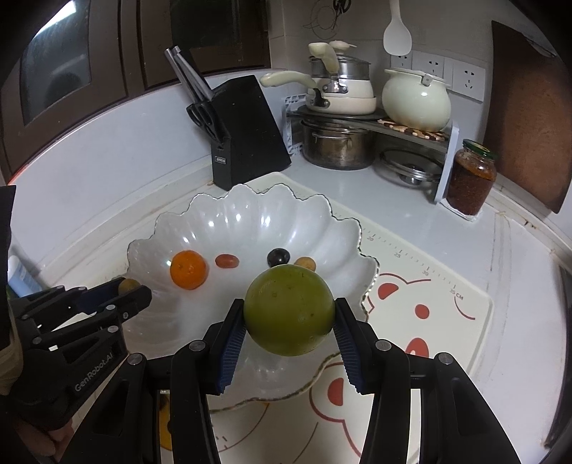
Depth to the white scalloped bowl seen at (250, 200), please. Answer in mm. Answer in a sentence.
Measured from the camera, the white scalloped bowl seen at (250, 200) is 306 millimeters away.
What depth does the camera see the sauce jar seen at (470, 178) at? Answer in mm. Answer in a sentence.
Measured from the camera, the sauce jar seen at (470, 178) is 299 millimeters away.
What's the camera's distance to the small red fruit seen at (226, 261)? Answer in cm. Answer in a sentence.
The small red fruit seen at (226, 261) sits 27.1 centimeters from the camera.
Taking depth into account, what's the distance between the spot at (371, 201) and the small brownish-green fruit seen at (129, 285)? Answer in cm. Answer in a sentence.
The 3D distance between the spot at (371, 201) and the small brownish-green fruit seen at (129, 285) comes to 39.9 centimeters.
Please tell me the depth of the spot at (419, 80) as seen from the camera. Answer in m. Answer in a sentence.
In camera coordinates, the spot at (419, 80) has a depth of 0.274 meters.
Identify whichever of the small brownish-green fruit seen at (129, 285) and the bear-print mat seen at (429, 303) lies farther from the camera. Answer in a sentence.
Measured from the camera, the farther of the small brownish-green fruit seen at (129, 285) and the bear-print mat seen at (429, 303) is the bear-print mat.
